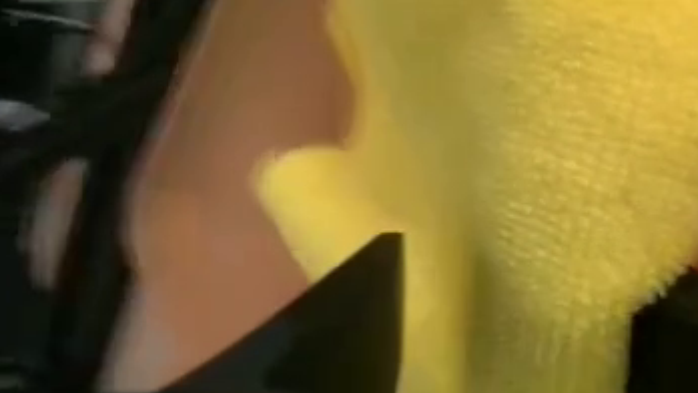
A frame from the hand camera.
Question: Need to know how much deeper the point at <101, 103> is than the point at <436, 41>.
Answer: about 0.240 m

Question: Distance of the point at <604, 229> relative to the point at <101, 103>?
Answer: about 0.307 m

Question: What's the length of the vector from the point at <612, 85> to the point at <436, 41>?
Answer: about 0.032 m

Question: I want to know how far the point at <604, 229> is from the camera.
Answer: about 0.082 m

